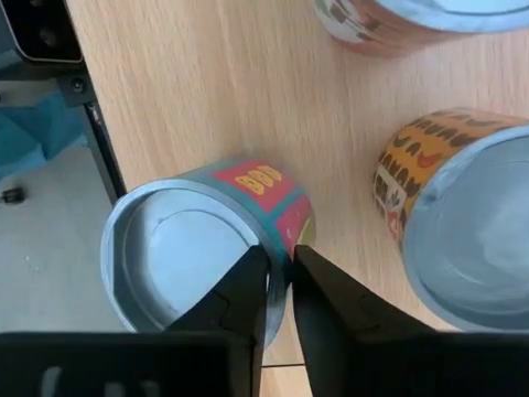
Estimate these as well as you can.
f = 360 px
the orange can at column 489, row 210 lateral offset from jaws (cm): right by 6.5
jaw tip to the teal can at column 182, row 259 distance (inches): 1.4
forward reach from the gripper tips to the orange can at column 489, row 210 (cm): 0.6
